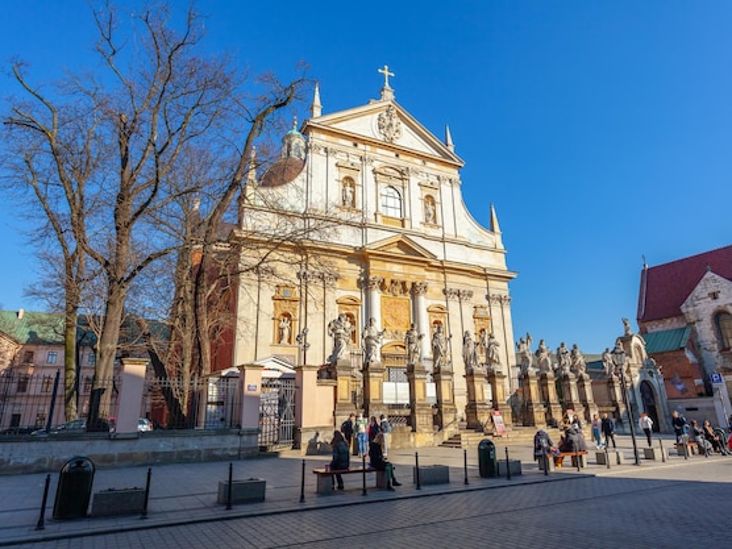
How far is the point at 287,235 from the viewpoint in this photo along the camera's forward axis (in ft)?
66.8

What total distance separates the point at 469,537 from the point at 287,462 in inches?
338

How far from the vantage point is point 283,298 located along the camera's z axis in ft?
89.9

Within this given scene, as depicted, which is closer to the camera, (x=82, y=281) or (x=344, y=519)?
(x=344, y=519)

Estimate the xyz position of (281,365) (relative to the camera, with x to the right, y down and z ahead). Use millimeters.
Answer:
(-3877, 4152, 21224)

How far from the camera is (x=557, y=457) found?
12507mm

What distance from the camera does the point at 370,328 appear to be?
19391 mm

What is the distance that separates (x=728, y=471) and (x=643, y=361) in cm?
2163

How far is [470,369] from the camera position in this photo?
20.7 m

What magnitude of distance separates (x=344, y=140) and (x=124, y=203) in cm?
2008

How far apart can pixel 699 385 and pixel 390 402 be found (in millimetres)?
25385

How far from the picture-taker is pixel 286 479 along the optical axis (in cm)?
1049

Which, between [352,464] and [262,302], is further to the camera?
[262,302]

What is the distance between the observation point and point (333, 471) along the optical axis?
8952 mm

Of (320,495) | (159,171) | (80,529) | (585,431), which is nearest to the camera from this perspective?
(80,529)

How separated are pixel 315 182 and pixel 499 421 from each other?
1940 centimetres

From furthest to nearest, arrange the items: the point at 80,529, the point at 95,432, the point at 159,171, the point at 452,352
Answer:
the point at 452,352, the point at 159,171, the point at 95,432, the point at 80,529

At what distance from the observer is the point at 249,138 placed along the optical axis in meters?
18.3

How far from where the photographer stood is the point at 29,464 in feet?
38.0

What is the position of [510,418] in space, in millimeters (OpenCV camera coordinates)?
(6620, 6584, 21090)

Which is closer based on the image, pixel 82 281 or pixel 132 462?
pixel 132 462

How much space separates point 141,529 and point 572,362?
79.4 ft

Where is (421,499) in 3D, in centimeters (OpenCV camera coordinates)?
(105, 423, 868)
